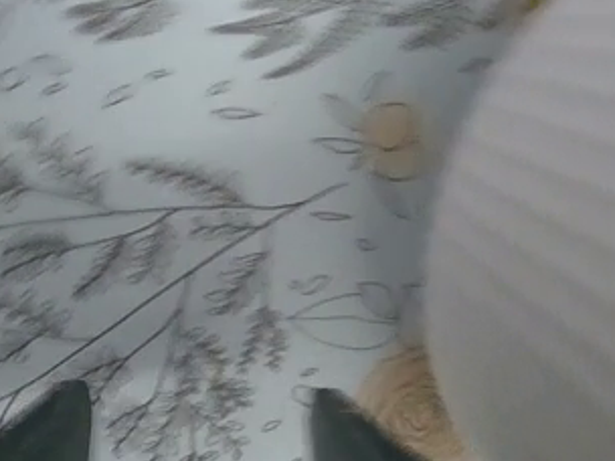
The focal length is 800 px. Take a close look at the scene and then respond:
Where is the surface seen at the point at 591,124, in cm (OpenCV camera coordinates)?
(3.8, -1.4, 11.4)

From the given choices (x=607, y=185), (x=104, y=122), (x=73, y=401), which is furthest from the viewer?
(x=104, y=122)

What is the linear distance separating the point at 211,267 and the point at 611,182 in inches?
3.58

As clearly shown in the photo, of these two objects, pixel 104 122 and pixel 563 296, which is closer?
pixel 563 296

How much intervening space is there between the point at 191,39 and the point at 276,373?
7.7 centimetres

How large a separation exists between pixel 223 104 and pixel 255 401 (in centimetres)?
6.9

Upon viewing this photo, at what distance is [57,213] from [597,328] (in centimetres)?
10.7

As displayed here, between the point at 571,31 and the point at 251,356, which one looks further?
the point at 251,356

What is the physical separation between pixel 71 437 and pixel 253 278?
6.5 cm

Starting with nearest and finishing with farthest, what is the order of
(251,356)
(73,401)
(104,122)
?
(73,401)
(104,122)
(251,356)

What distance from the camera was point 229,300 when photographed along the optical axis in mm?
176

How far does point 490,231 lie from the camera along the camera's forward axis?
12.8cm

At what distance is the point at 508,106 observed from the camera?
0.137 m

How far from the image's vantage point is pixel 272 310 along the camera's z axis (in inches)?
7.04

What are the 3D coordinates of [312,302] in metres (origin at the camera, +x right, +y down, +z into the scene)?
(0.001, 0.016, 0.181)

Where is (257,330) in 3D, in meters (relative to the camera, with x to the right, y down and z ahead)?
(-0.011, 0.023, 0.179)

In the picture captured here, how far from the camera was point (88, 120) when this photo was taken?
0.517ft

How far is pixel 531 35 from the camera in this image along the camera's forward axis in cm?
14.3

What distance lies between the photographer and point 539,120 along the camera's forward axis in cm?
12.6

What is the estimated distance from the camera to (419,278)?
0.607ft

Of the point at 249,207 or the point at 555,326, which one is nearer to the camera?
the point at 555,326

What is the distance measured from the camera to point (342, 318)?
0.602 ft

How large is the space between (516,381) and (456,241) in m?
0.030
